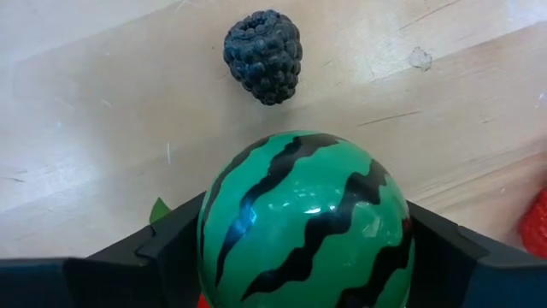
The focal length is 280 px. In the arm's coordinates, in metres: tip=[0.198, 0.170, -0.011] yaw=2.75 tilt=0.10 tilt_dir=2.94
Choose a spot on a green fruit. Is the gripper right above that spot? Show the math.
Green fruit: pixel (306, 242)
Spot straight below the gripper: (301, 204)
Error right in the image ≈ -0.007 m
Error up in the image ≈ 0.014 m, after correcting for the viewing angle (in raw pixels, the point is below the landing spot)
Image right, in the arm's axes = (cos(yaw), sin(yaw)) = (cos(2.75), sin(2.75)) = (-0.924, 0.382)
Image up, in the arm's axes = (-sin(yaw), cos(yaw)) = (-0.382, -0.924)
Move = error right · image right + error up · image up = -0.007 · (-0.924, 0.382) + 0.014 · (-0.382, -0.924) = (0.001, -0.016) m
New position = tip + move = (0.198, 0.170) + (0.001, -0.016) = (0.199, 0.154) m
Length of the move = √(0.001² + (-0.016)²) = 0.016 m
Lined up (within 0.02 m)? 0.016 < 0.02, so yes
